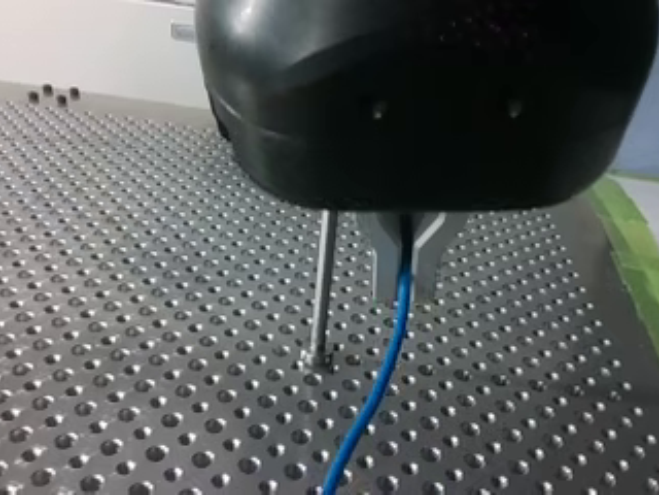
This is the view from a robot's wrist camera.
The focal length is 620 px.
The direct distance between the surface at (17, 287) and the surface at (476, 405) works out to 26.8cm.
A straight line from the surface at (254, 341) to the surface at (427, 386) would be 9.8cm long.
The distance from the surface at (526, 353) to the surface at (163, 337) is 20.5cm.
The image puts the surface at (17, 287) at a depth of 37.1cm.
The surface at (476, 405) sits 31.5cm from the camera.
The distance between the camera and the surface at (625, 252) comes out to 48.6cm.
